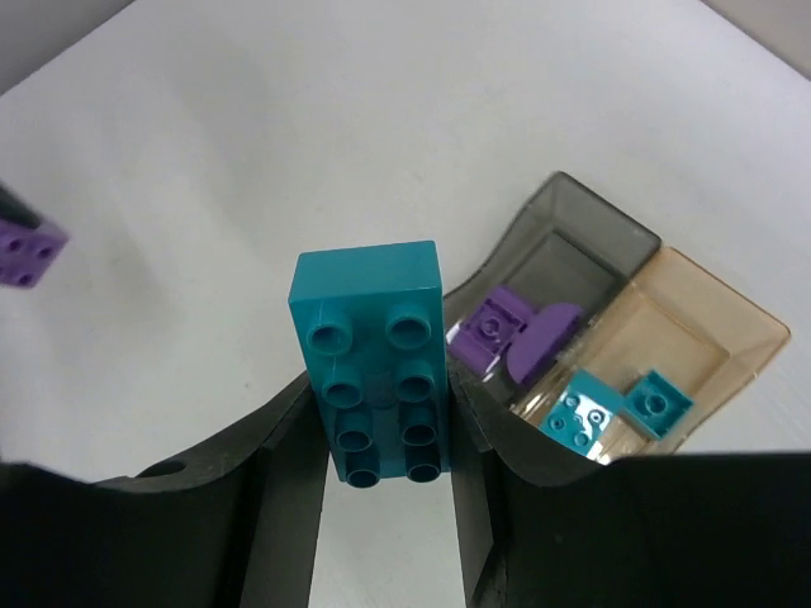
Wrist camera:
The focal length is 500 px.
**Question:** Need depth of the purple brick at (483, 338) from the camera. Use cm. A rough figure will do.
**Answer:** 34 centimeters

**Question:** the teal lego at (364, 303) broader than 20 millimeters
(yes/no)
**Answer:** yes

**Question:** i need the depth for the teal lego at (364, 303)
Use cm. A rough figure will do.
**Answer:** 11 centimeters

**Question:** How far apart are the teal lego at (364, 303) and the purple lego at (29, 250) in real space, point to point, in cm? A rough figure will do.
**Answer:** 22 centimeters

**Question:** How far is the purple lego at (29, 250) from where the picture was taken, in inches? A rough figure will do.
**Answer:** 9 inches

